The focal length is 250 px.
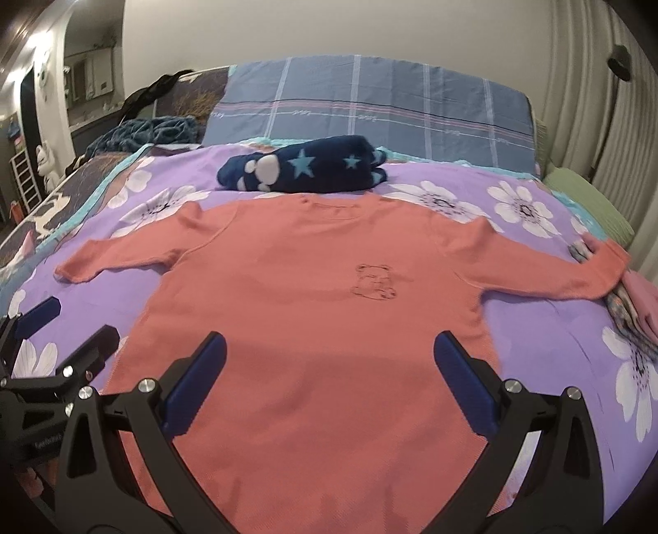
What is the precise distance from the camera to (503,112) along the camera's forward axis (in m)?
0.811

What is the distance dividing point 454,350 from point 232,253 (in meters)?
0.282

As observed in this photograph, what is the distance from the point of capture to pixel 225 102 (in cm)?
85.7

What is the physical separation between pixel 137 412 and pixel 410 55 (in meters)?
1.414

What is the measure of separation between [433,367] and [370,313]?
0.084 meters

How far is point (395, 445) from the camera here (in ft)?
0.492

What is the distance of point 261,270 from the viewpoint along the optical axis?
0.290 m

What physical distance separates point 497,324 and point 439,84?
3.537ft

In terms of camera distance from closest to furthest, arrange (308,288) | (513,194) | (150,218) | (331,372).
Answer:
(331,372) → (308,288) → (150,218) → (513,194)

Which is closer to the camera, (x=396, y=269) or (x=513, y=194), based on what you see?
(x=396, y=269)

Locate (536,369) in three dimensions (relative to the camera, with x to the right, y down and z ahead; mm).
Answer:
(215, 114, 180)

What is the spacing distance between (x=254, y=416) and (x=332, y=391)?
2.63 inches

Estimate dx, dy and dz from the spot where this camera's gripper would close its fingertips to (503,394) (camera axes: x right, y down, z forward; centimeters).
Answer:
(5.4, 0.6, -7.1)

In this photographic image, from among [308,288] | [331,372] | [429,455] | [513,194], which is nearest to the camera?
[429,455]

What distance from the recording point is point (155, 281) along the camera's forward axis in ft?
0.885

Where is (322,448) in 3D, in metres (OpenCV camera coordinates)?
(-0.006, 0.139, 0.149)

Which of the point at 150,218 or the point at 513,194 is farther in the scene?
the point at 513,194

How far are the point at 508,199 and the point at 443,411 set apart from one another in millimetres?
621

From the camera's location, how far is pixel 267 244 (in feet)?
1.050

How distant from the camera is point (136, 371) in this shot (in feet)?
0.573

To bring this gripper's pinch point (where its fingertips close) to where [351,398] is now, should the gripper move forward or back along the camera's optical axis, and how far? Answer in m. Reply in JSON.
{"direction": "forward", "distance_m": 0.052}

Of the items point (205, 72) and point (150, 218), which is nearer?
point (150, 218)

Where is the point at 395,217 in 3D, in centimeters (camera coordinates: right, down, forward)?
(9.7, -6.4, 36.8)

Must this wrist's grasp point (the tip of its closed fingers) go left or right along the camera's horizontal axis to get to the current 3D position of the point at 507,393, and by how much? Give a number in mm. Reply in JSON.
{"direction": "right", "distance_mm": 55}

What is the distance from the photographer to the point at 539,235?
436 millimetres

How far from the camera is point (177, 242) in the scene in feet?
1.029

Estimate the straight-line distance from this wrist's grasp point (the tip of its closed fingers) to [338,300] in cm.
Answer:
13.5
